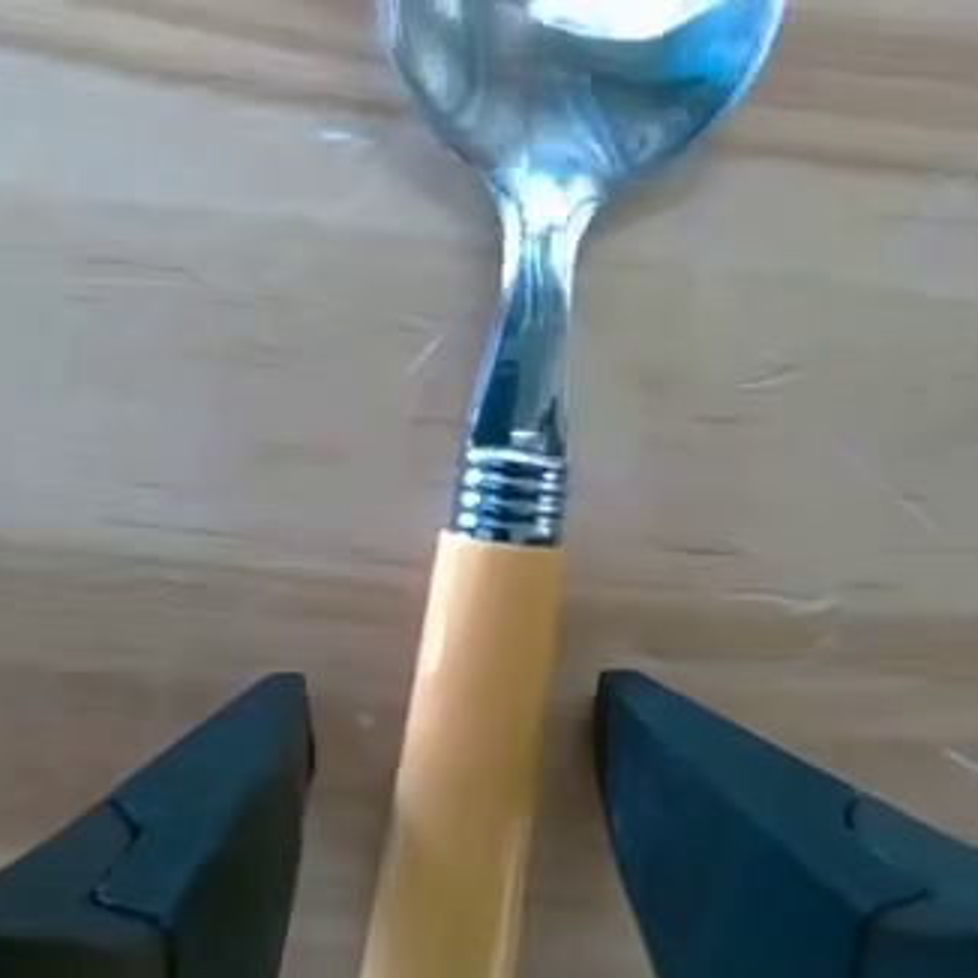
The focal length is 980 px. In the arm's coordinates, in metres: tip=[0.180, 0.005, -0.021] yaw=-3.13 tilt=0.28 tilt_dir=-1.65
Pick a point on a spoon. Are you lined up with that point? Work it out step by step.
Spoon: at (508, 478)
Where the gripper would land: (455, 708)
Offset right in the image ≈ 0.005 m
Offset up in the image ≈ 0.026 m
Image right, in the arm's axes = (cos(yaw), sin(yaw)) = (cos(-3.13), sin(-3.13)) = (-1.000, -0.012)
Image up, in the arm's axes = (-sin(yaw), cos(yaw)) = (0.012, -1.000)
Move = offset right * image right + offset up * image up = 0.005 * (-1.000, -0.012) + 0.026 * (0.012, -1.000) = (-0.005, -0.026) m
New position = tip + move = (0.180, 0.005) + (-0.005, -0.026) = (0.175, -0.021) m
Distance to move = sqrt((-0.005)^2 + (-0.026)^2) = 0.026 m
Lined up (within 0.02 m)? 0.026 >= 0.02, so no
